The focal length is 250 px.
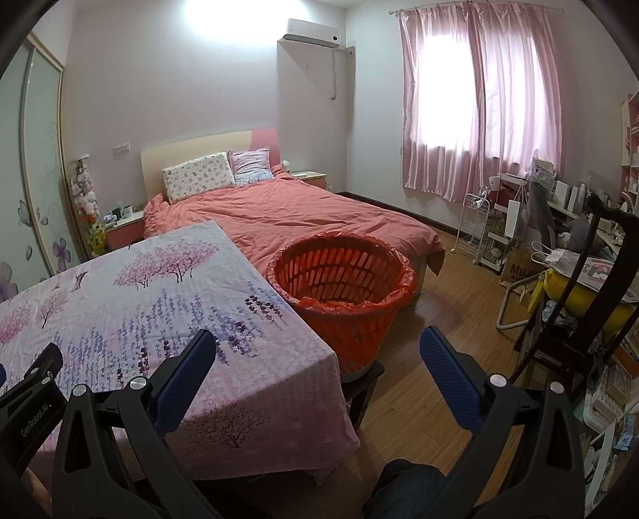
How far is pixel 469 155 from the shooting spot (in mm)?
1855

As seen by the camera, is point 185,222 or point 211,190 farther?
point 211,190

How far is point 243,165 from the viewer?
88.60 inches

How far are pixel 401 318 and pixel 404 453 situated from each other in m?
0.78

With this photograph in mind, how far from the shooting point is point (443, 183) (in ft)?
7.25

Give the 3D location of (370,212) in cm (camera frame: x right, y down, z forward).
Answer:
(31.1, -29.1, 147.3)

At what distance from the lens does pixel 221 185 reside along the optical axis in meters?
2.09

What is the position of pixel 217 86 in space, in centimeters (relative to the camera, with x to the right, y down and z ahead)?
(-105.1, -177.5, 190.5)

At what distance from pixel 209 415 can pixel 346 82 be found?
3633 mm

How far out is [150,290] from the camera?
376 millimetres

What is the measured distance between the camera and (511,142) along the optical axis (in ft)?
4.77

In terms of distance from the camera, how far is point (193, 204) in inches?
69.69

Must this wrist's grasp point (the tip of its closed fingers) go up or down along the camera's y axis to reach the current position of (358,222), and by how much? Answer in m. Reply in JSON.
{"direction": "up", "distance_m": 0.235}

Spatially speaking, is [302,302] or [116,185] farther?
[116,185]

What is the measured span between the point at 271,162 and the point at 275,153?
119 millimetres

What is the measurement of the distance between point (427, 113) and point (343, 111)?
4.166 feet

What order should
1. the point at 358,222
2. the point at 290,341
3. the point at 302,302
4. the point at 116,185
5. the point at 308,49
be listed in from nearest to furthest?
the point at 290,341
the point at 302,302
the point at 358,222
the point at 116,185
the point at 308,49

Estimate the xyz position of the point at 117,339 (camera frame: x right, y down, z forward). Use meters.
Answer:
(-0.312, 0.123, 0.268)

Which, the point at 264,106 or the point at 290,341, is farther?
the point at 264,106

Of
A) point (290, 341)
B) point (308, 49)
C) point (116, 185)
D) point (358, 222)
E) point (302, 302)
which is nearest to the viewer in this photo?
point (290, 341)

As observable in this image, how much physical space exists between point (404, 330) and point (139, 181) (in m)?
2.56

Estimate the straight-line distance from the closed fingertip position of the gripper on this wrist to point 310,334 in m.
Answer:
0.18

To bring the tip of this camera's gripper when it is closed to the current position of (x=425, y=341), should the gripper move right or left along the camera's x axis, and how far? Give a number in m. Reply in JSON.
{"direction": "right", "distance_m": 0.047}

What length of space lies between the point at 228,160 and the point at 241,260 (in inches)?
83.21

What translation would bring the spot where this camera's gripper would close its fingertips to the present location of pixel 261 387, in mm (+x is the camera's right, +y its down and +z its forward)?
(-64, 101, 104)

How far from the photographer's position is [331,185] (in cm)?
328.6

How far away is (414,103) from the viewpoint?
211.2cm
